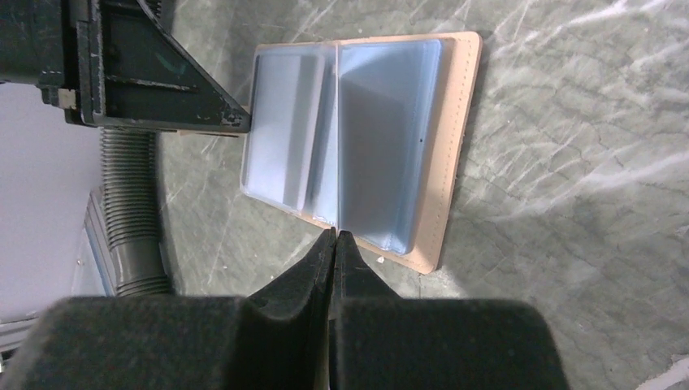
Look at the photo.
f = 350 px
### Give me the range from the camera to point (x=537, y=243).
133 millimeters

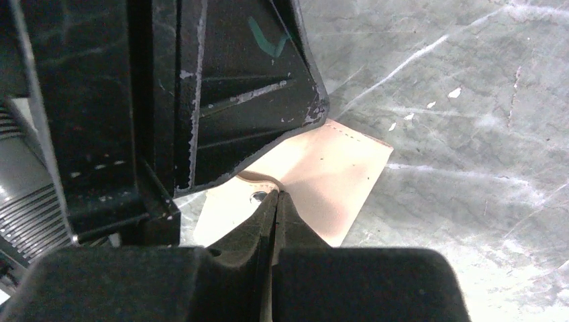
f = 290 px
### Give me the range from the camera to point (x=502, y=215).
143 millimeters

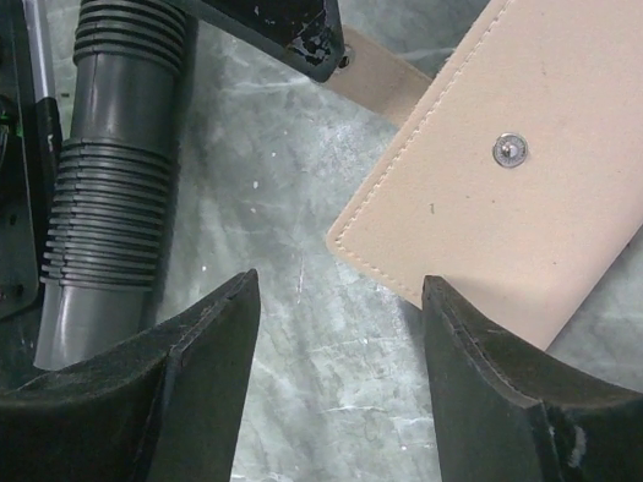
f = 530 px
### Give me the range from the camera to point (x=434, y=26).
197 millimeters

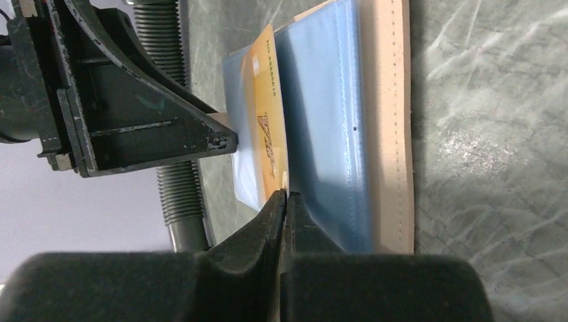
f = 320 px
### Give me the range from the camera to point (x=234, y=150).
207 millimeters

